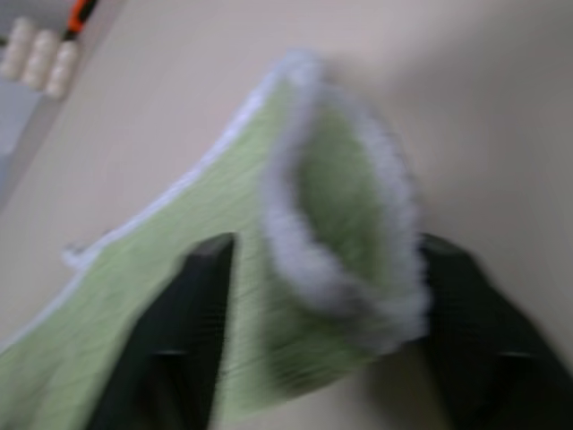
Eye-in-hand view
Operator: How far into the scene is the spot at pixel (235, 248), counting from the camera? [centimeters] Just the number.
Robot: 8.8
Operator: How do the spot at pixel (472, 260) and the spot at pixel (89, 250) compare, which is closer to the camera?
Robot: spot at pixel (472, 260)
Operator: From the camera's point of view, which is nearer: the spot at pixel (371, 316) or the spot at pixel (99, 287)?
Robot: spot at pixel (371, 316)
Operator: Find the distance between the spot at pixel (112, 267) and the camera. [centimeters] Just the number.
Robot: 20.4
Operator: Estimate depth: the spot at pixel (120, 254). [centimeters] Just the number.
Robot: 20.0
